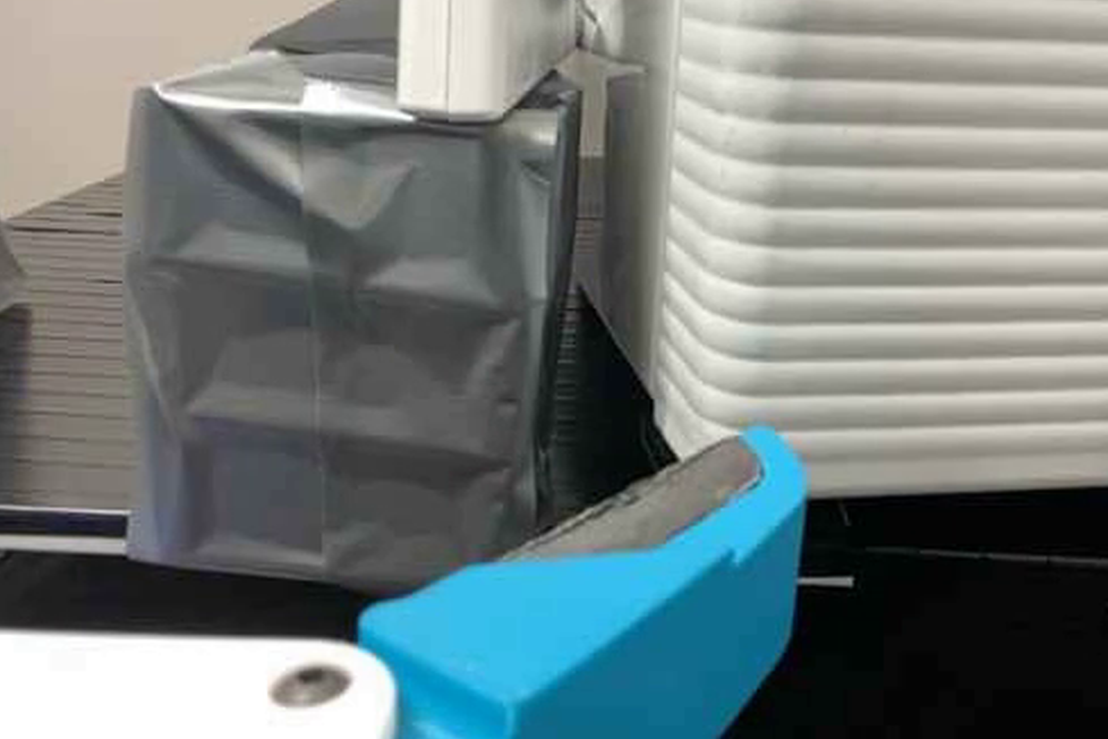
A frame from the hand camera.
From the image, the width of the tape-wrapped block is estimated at 90 millimeters.
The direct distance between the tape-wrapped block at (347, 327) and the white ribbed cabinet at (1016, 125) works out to 137 millimeters.
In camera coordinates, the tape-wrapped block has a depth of 208 millimeters.
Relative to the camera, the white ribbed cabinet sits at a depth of 180 millimeters.
